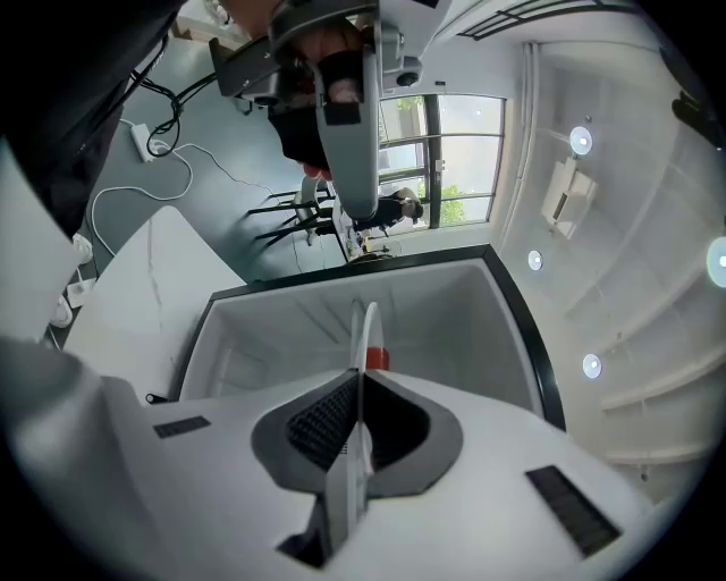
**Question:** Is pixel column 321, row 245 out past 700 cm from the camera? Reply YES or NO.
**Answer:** NO

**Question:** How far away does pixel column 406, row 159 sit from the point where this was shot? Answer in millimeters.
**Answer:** 3538 mm

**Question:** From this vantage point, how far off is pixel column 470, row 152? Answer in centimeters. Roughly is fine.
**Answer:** 311 cm

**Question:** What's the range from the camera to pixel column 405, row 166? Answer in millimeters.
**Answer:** 3670 mm

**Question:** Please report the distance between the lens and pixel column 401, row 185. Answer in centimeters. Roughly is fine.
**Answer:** 403 cm

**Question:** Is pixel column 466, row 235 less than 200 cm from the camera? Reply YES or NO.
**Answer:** NO

